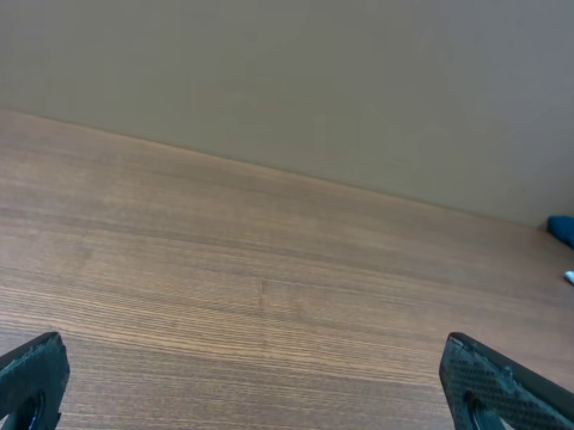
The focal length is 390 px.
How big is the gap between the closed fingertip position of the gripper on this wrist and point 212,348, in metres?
0.22

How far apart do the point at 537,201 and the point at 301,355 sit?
60.7cm

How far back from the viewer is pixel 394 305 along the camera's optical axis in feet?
1.37

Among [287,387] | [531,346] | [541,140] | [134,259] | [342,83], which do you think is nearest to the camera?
[287,387]

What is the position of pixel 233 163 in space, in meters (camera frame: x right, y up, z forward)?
(-0.084, 0.081, 0.602)

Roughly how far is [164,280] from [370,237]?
0.29 meters

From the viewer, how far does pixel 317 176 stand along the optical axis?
2.097 feet

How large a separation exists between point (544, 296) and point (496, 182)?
0.735 ft

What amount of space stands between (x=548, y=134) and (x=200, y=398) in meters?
0.66

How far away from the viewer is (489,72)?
0.57 meters

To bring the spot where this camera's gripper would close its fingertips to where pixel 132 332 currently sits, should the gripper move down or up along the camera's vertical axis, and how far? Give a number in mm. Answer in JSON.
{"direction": "down", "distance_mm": 55}

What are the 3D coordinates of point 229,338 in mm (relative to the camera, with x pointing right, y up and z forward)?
(-47, -100, 310)

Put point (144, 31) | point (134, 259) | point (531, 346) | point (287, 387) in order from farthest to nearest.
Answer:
point (144, 31)
point (531, 346)
point (134, 259)
point (287, 387)

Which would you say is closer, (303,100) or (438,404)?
(438,404)

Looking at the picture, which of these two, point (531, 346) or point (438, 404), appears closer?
point (438, 404)

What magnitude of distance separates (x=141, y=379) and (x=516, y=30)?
2.019 ft

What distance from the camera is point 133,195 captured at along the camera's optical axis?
0.44 meters

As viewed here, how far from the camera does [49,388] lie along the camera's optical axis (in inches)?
3.27

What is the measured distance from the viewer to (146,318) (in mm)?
300

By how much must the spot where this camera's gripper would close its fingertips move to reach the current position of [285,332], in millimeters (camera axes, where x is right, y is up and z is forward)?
(6, -68, 241)

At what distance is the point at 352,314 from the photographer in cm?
38.3

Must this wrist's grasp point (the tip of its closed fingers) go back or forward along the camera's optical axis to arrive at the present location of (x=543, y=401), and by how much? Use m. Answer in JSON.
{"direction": "back", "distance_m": 0.029}

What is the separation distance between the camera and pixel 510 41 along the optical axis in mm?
551

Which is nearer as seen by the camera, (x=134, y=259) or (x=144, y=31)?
(x=134, y=259)

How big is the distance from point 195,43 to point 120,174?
198 mm

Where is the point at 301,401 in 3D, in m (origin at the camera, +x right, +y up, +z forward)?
(0.010, -0.137, 0.283)

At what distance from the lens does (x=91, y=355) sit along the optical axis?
258mm
